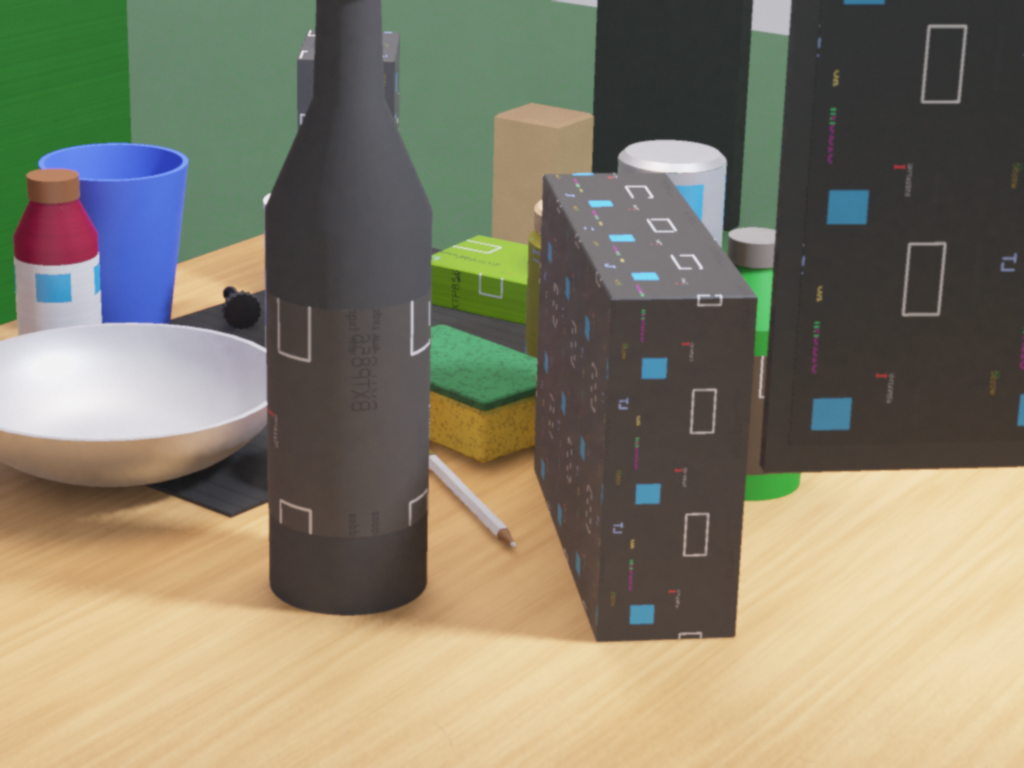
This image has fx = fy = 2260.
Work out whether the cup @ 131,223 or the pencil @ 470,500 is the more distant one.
The cup.

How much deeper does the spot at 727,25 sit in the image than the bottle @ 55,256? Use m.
2.92 m.

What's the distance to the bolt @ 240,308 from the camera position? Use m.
1.42 m.

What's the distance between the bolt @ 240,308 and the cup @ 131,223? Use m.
0.10 m.

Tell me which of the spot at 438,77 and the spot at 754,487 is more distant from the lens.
The spot at 438,77.

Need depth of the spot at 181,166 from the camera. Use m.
1.38 m.

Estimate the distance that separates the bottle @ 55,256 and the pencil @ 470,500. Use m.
0.31 m.

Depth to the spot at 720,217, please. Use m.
1.39 m.

